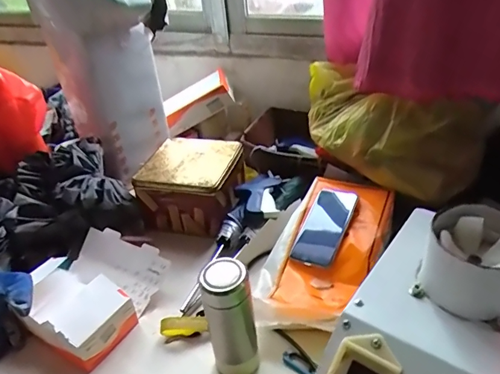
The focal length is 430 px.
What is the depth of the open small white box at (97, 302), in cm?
75.0
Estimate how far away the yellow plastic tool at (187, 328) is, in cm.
67.8
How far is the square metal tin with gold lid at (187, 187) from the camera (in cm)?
92.7
